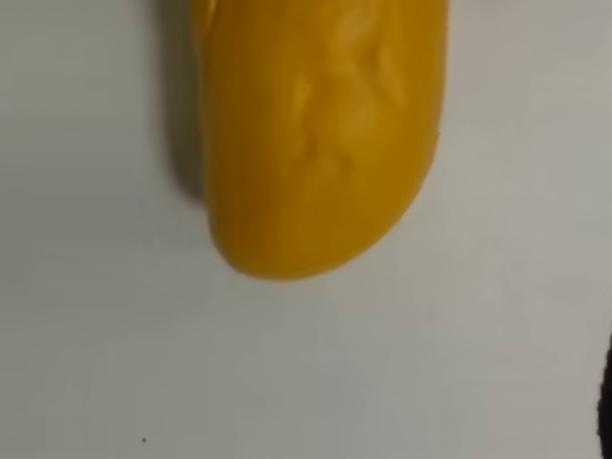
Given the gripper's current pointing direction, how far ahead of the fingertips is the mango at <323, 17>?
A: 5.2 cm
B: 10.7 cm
B

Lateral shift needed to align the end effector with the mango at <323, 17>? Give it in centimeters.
Right 1.4 cm

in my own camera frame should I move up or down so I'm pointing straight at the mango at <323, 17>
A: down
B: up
B

